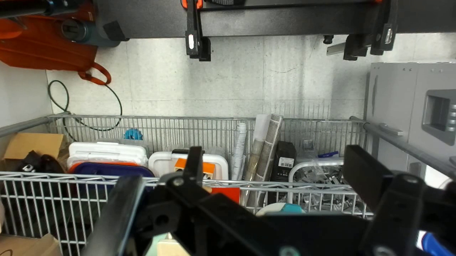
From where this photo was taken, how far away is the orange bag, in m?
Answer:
0.855
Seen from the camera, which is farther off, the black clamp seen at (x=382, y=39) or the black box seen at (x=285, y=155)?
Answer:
black box
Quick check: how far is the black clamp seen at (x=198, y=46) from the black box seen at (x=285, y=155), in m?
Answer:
0.684
